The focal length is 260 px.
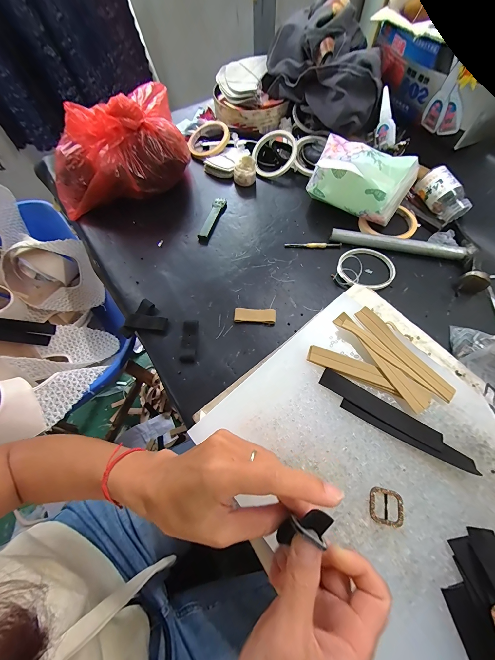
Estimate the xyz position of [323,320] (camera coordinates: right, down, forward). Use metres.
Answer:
(0.096, -0.012, 0.322)

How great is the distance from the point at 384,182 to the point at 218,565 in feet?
2.078

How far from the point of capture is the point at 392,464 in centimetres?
25.3

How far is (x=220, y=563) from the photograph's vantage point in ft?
1.330

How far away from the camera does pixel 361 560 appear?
0.570 ft

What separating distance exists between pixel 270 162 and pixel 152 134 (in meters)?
0.236

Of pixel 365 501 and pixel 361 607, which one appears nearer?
pixel 361 607

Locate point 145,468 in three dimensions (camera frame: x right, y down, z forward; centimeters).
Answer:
(-8.4, 11.4, 21.4)

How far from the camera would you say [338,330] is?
12.41 inches

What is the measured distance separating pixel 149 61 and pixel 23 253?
102.6 centimetres

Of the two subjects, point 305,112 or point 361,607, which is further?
point 305,112

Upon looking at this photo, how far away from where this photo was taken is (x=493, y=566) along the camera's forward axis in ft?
0.685

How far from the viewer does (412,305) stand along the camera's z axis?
38.4 cm

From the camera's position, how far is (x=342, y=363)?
29.3cm

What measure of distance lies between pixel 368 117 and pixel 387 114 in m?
0.051

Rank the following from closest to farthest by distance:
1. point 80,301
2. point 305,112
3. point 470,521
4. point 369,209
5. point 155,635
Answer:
point 470,521 < point 155,635 < point 369,209 < point 305,112 < point 80,301

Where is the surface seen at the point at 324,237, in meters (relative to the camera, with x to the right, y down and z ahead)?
(0.136, -0.164, 0.451)

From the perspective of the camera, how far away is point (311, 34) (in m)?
0.424

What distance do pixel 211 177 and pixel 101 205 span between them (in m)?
0.223

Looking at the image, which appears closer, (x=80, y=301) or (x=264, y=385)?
(x=264, y=385)

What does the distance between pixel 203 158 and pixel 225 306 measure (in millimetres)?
368

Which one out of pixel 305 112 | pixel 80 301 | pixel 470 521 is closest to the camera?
pixel 470 521

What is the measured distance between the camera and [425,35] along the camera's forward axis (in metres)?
0.363
